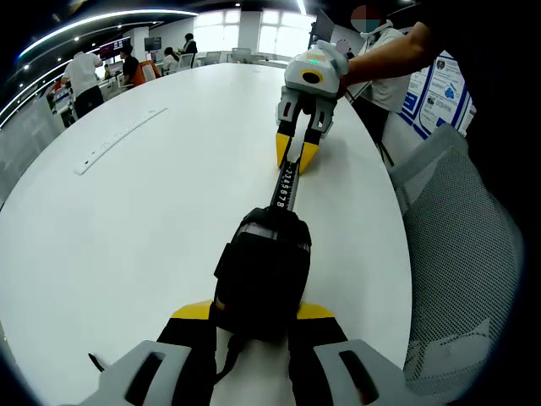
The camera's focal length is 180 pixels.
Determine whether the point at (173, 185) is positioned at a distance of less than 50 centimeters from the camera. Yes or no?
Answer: yes
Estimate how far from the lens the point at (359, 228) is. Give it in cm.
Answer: 21.1 centimeters
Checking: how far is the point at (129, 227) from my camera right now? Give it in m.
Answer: 0.177 meters
